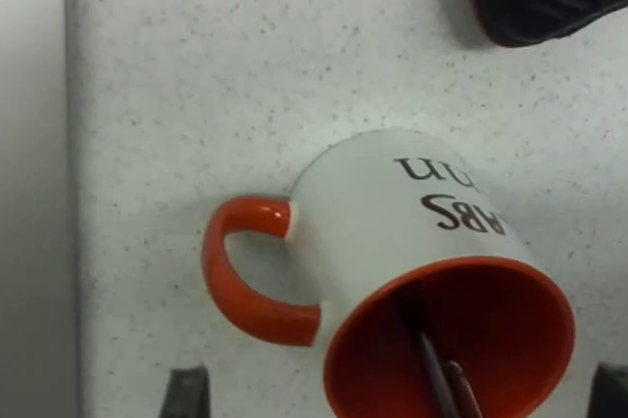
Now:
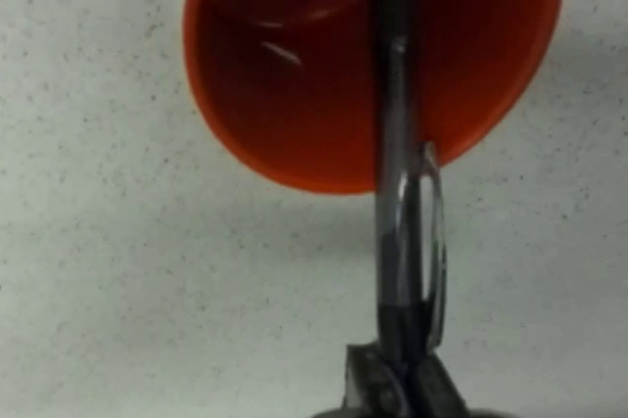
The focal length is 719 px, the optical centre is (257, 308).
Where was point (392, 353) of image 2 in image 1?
on the gripper
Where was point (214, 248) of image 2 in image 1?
out of view
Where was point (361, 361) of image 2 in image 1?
on the gripper
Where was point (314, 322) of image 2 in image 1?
out of view
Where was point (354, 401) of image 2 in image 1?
on the gripper
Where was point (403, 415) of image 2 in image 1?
on the gripper
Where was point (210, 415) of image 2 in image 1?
out of view
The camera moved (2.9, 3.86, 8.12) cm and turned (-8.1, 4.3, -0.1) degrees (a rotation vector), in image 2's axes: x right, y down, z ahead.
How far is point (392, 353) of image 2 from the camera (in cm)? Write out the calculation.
Same point in image 1: it moves with the camera, so can't triangulate
Depth by eye ≈ 16.1 cm
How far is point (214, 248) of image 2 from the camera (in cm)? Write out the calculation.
Same point in image 1: out of view, so can't triangulate
Depth by eye ≈ 31.7 cm
